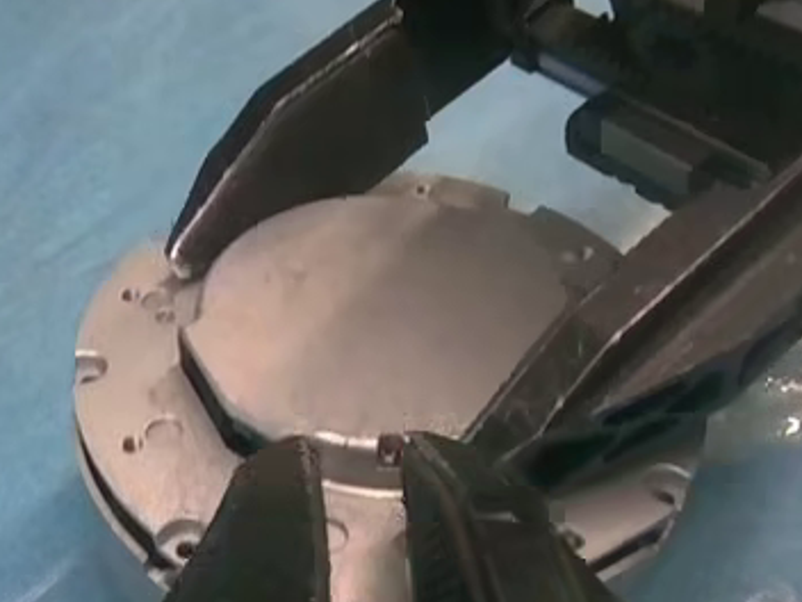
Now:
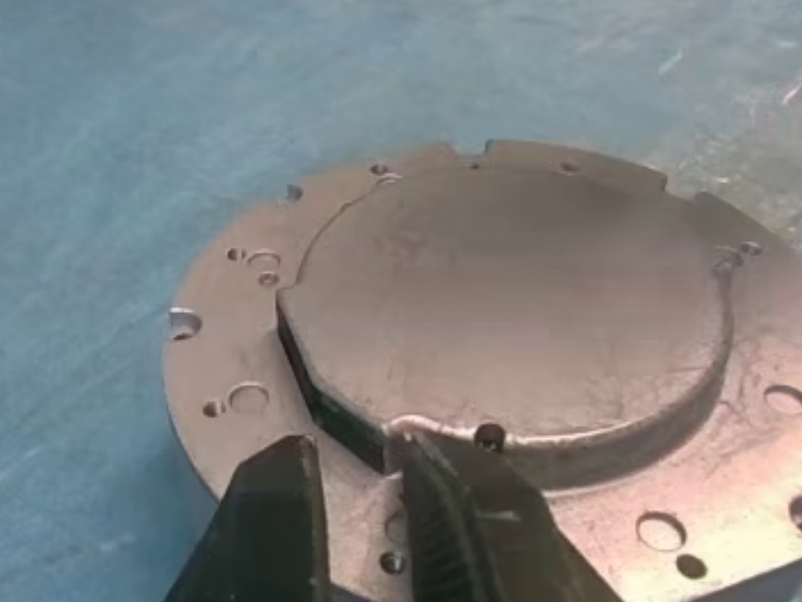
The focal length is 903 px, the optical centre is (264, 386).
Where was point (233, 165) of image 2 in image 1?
[142, 119]
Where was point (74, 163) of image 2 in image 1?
[2, 123]
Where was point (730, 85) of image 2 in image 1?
hidden
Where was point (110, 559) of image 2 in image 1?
[12, 448]
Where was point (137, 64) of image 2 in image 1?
[65, 29]
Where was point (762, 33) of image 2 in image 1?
out of view
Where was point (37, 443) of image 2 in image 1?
out of view
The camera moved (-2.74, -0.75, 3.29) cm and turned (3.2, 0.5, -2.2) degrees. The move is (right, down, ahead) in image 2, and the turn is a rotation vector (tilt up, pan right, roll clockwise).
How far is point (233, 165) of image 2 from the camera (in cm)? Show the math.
Match in image 1: (142, 119)
Lens distortion: small
Without the rotation = (142, 119) rotated by (-3.2, -0.5, 2.2) degrees = (145, 168)
Disparity in x = 145 − 233 = -88 px
Pixels from centre = 145 − 264 = -119 px
Depth = (focal length × move right − pixels from centre × move ahead) / disparity = (903 × (-2.74) − (-119) × 3.29) / (-88) = (-2474.22 − (-391.51)) / (-88) = -2082.71 / (-88) = 23.7 cm
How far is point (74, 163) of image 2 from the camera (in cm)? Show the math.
Match in image 1: (2, 123)
Lens distortion: small
Without the rotation = (2, 123) rotated by (-3.2, -0.5, 2.2) degrees = (7, 166)
Disparity in x = 7 − 74 = -67 px
Pixels from centre = 7 − 264 = -257 px
Depth = (focal length × move right − pixels from centre × move ahead) / disparity = (903 × (-2.74) − (-257) × 3.29) / (-67) = (-2474.22 − (-845.53)) / (-67) = -1628.69 / (-67) = 24.3 cm
